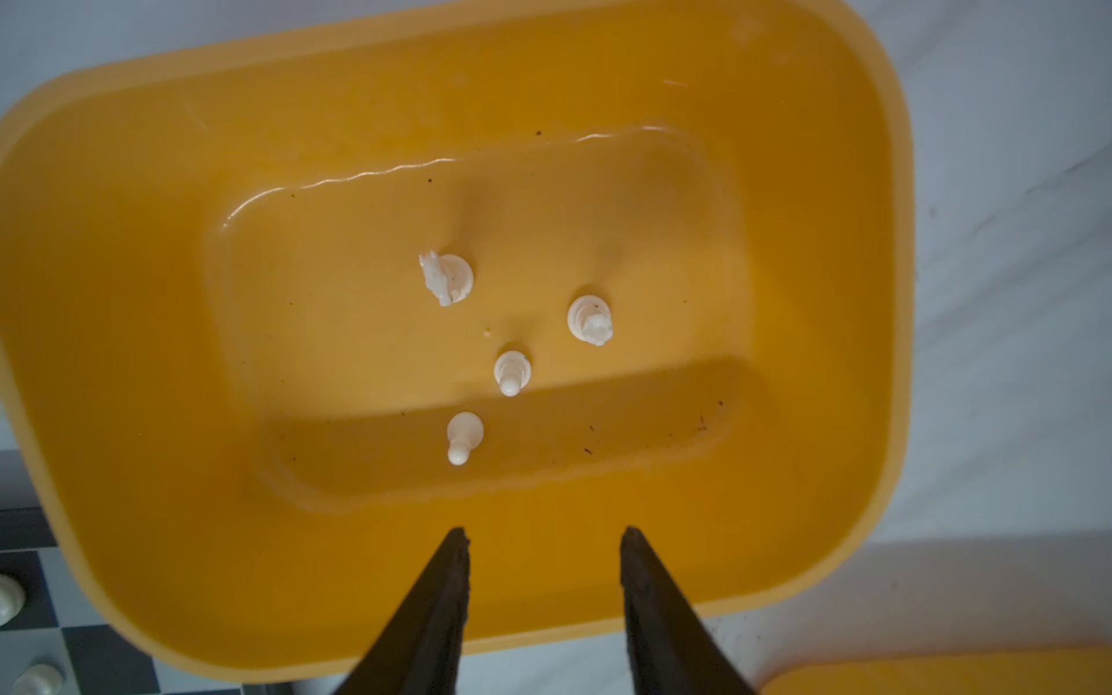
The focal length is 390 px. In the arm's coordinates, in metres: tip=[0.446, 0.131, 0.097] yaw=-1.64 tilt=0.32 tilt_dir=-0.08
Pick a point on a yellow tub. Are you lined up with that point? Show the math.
Yellow tub: at (662, 155)
Spot straight below the gripper: (537, 423)
Gap right in the picture ≈ 0.049 m
Gap up in the picture ≈ 0.104 m
Picture right, in the arm's axes = (cos(yaw), sin(yaw)) = (cos(-1.64), sin(-1.64)) = (-0.069, -0.998)
Picture up, in the arm's axes = (-sin(yaw), cos(yaw)) = (0.998, -0.069)
Move = gap right · picture right + gap up · picture up = 0.049 · (-0.069, -0.998) + 0.104 · (0.998, -0.069) = (0.100, -0.056) m
Goal = tip + move = (0.446, 0.131) + (0.100, -0.056) = (0.546, 0.075) m
Distance to move = √(0.100² + (-0.056)²) = 0.115 m
Lined up (within 0.02 m)? 0.115 ≥ 0.02, so no
